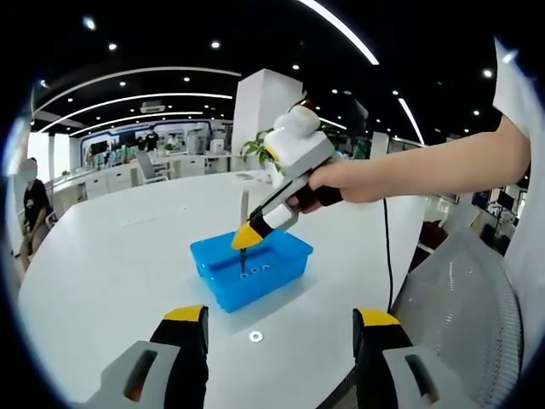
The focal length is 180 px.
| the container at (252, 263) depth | 12.5 in |
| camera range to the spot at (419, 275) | 10.7 in |
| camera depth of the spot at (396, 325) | 2.9 in |
